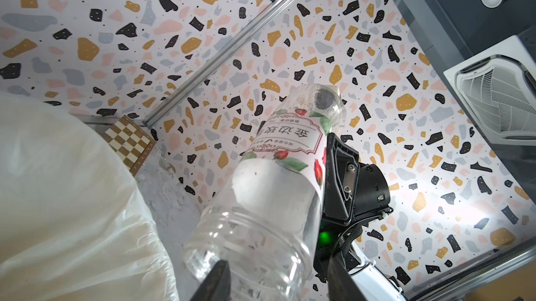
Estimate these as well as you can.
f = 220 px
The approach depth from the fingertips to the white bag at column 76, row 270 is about eight centimetres.
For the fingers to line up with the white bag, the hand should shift twenty centimetres left.
